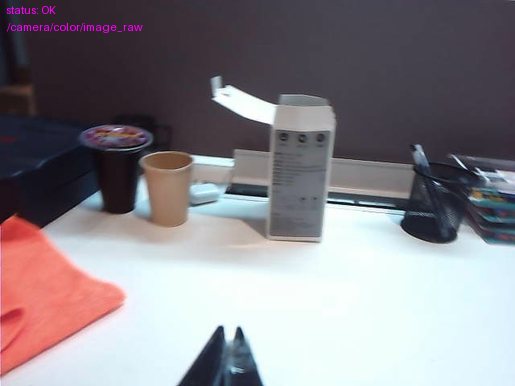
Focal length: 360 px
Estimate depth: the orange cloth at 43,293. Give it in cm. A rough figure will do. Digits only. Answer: 38
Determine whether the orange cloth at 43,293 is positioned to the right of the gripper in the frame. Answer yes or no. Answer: no
